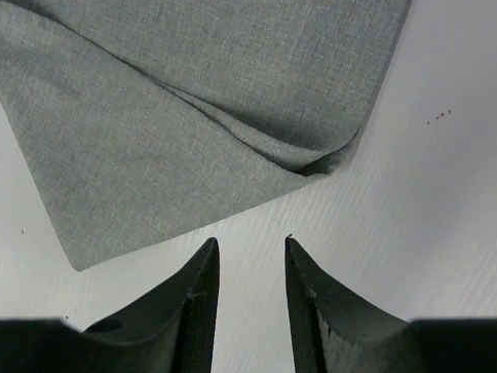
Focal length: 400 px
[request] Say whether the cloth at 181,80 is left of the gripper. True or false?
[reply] true
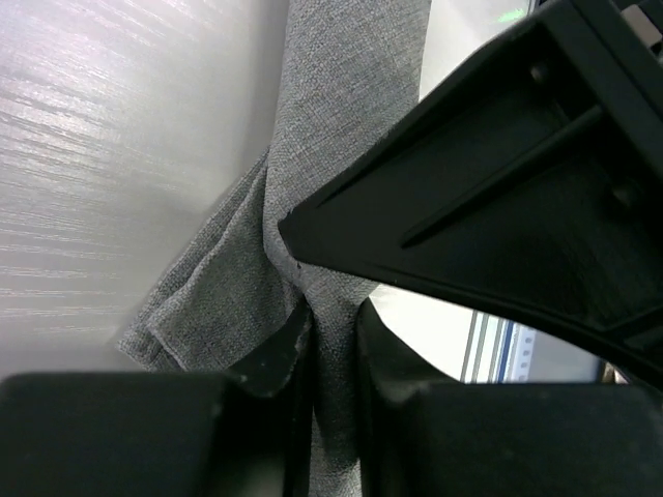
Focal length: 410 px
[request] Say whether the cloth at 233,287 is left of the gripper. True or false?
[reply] true
